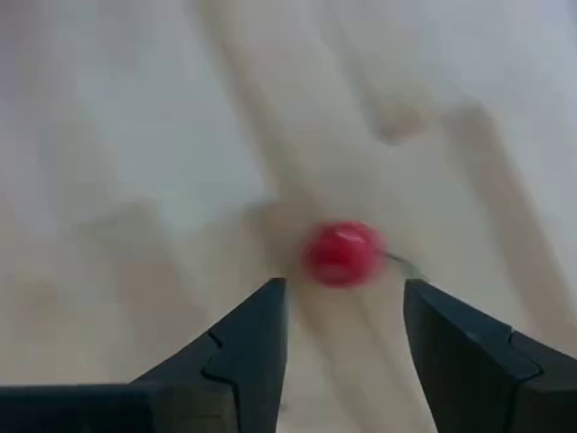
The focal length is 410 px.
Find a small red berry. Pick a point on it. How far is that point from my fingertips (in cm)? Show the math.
Where the fingertips would meet: at (357, 295), depth: about 10.9 cm
Small red berry: at (345, 253), depth: about 14.6 cm
Ahead = object depth - fingertip depth = 14.6 - 10.9 = 3.7 cm
Right of the fingertips: about -0.1 cm
Down from the fingertips: about -0.9 cm
Straight-line distance = sqrt(ahead^2 + right^2 + down^2) = sqrt(3.7^2 + (-0.1)^2 + (-0.9)^2) = 3.8 cm
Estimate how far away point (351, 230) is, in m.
0.149
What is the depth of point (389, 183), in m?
0.164
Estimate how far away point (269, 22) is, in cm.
15.4
